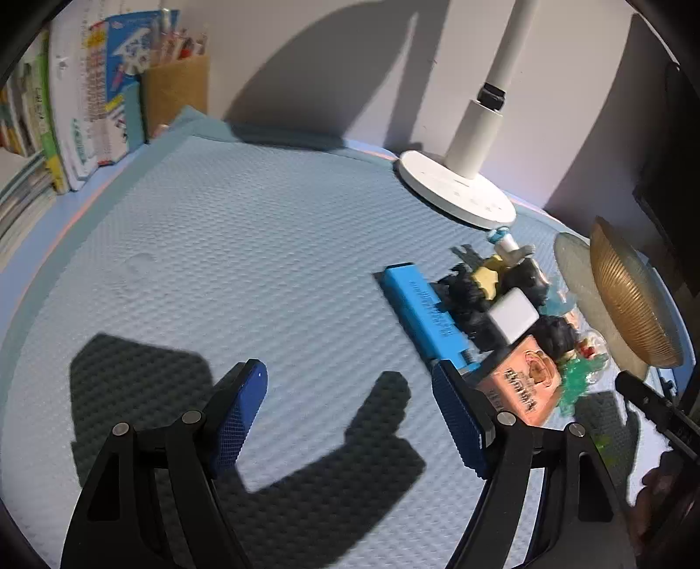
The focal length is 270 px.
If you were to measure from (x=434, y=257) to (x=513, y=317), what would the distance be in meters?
0.076

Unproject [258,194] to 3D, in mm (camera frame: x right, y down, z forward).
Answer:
(-69, -77, 191)

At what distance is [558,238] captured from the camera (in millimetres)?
315

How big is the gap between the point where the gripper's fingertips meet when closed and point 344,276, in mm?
52

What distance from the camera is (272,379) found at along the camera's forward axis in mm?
109

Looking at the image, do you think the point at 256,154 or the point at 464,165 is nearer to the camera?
the point at 256,154

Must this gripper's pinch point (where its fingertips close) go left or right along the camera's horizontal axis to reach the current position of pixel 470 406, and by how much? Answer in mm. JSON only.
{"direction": "right", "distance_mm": 41}

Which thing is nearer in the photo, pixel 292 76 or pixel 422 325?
pixel 422 325

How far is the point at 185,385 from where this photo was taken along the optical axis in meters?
0.096

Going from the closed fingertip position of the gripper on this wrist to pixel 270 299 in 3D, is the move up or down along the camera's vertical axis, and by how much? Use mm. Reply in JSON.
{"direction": "up", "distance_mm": 32}

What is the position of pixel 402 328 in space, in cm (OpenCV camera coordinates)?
(3.0, 1.9, 14.2)

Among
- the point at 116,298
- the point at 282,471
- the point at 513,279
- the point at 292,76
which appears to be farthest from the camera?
the point at 292,76

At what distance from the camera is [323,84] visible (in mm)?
279

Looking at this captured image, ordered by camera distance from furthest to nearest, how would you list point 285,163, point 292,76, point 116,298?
point 292,76 → point 285,163 → point 116,298

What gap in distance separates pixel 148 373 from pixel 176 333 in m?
0.024

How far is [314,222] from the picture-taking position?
0.601ft

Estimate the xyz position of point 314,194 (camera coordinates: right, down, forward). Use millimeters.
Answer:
(-27, -80, 207)

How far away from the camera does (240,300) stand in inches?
5.11

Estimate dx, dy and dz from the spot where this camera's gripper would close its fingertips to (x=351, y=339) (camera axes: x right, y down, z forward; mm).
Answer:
(2, -12, 1)

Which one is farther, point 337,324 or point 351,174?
point 351,174

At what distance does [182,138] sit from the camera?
0.230m

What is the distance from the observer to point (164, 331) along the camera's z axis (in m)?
0.107

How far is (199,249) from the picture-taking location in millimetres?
144

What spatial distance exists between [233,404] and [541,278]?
7.95 inches

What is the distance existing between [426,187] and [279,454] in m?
0.246

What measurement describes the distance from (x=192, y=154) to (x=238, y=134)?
2.78 inches

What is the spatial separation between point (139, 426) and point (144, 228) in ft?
0.428
